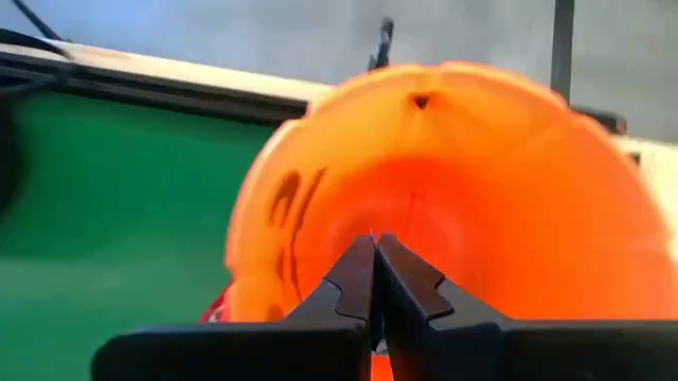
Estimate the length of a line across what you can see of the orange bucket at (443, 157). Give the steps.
Real size ≈ 16.2 cm
Edge pixels: (241, 192), (647, 190)
Size in the image = sqrt((647 - 241)^2 + (192 - 190)^2) = 406 px
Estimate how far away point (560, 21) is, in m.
1.269
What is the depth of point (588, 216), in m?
0.160
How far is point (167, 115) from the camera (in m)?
0.277
